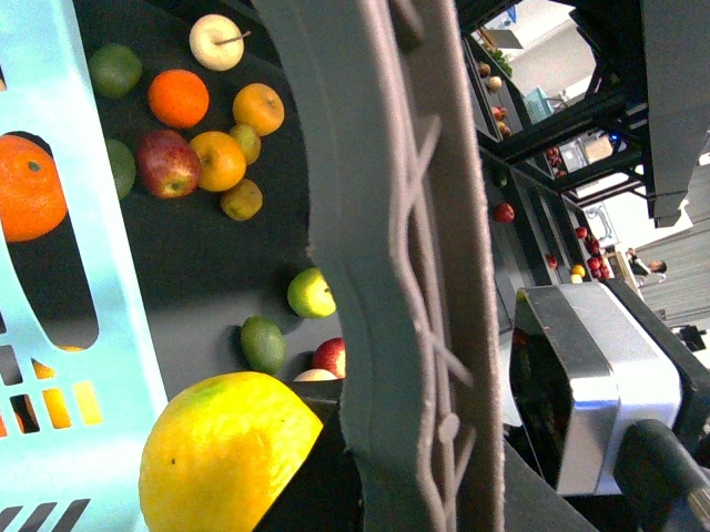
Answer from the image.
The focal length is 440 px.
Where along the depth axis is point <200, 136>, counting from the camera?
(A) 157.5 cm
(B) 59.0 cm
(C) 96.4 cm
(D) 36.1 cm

B

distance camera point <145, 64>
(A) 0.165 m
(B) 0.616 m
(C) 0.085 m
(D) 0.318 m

B

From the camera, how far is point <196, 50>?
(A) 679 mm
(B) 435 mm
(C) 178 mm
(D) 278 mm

A

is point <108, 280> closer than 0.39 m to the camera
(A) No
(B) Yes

B

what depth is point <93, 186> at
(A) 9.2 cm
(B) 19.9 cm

B

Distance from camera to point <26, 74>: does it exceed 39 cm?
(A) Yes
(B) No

B

